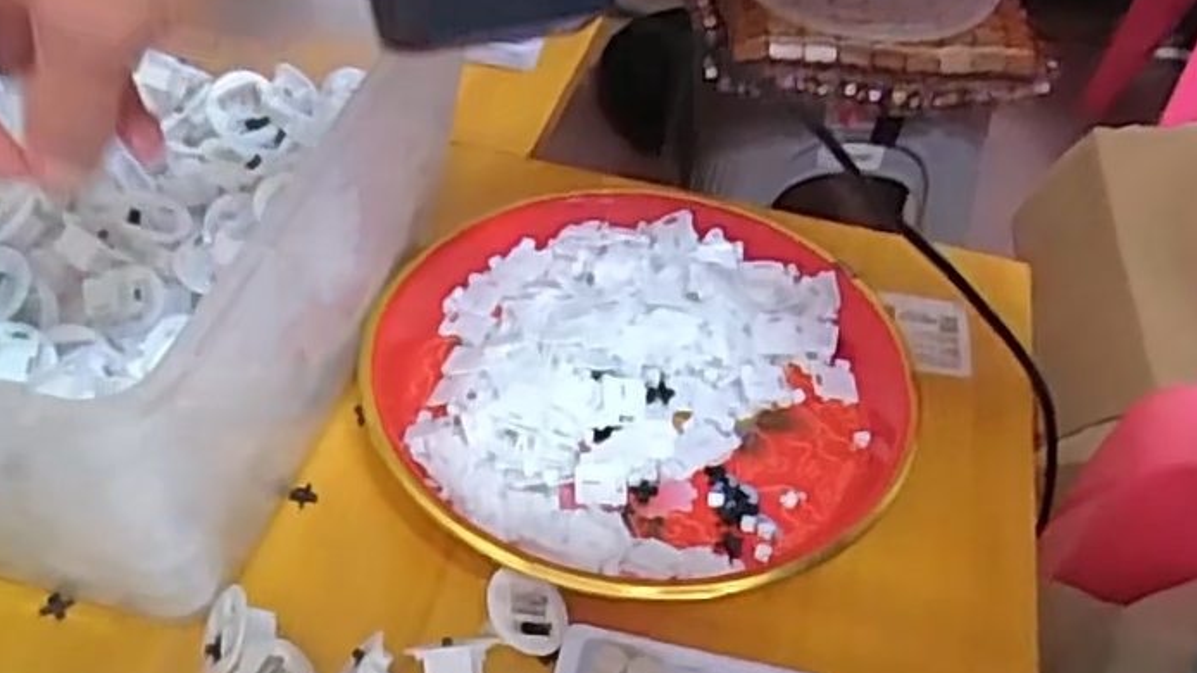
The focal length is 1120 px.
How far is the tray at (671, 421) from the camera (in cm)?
47.9
